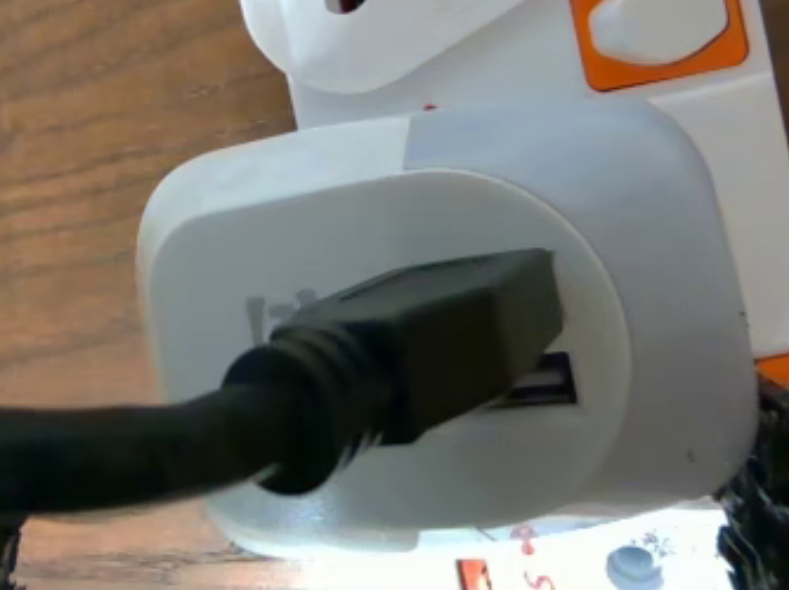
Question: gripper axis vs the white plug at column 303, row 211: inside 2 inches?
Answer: yes

